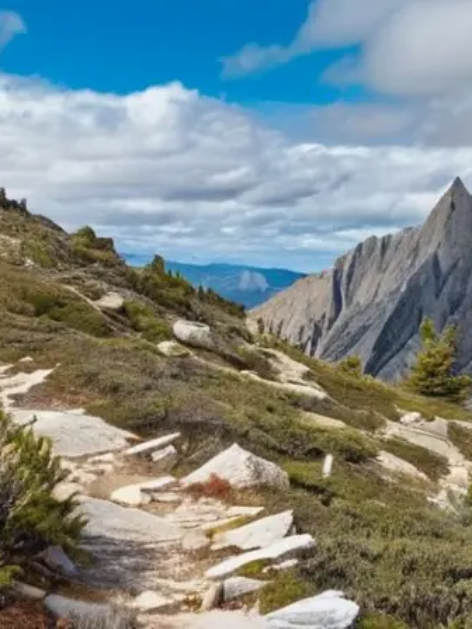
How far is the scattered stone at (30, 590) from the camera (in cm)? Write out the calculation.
Opposite edges: (13, 585), (45, 597)
Actual size ≈ 36.9 cm
Size in pixels = √((45 - 13)² + (597 - 585)²) = 34 px
Focal length ≈ 760 px
Depth = focal length · actual size / size in pixels = 760 · 36.9 / 34 = 824.8 cm
